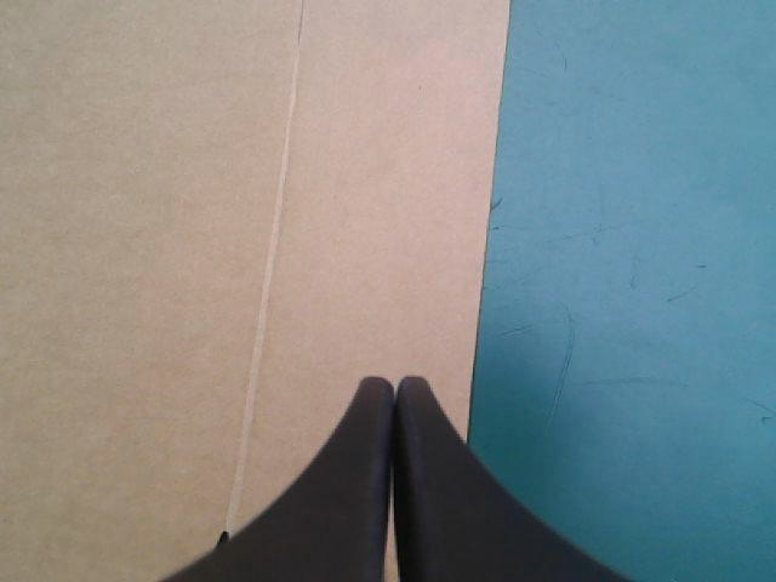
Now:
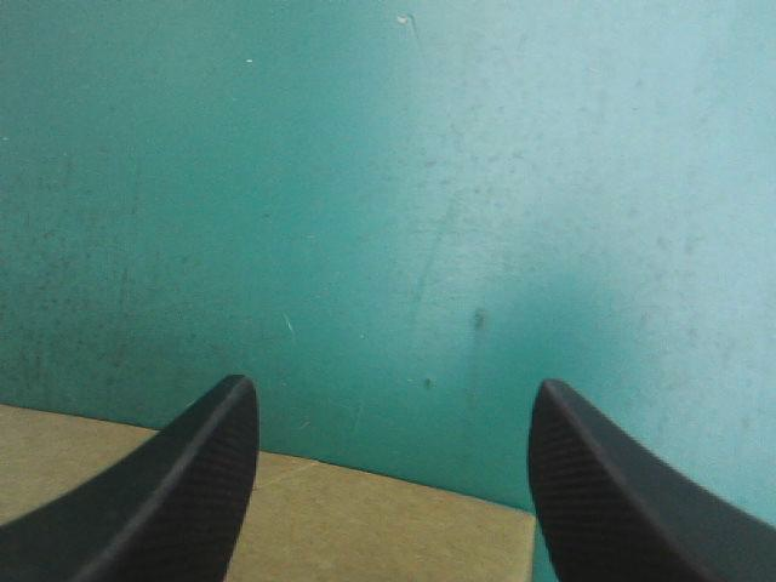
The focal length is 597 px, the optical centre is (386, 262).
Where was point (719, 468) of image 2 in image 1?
out of view
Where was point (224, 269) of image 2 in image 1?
out of view
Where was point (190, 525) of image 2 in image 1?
on the gripper
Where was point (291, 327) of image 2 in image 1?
out of view
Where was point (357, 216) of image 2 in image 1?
out of view
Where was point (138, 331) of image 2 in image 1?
out of view
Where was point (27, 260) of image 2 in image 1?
out of view
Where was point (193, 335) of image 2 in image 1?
out of view
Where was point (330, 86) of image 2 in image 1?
out of view
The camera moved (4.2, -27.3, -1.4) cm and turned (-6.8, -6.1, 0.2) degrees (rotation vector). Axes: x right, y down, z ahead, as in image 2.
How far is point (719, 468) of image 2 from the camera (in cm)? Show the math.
In image 1: out of view, so can't triangulate
Depth: about 24.5 cm
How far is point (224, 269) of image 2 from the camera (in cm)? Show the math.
In image 1: out of view, so can't triangulate
Depth: about 31.1 cm
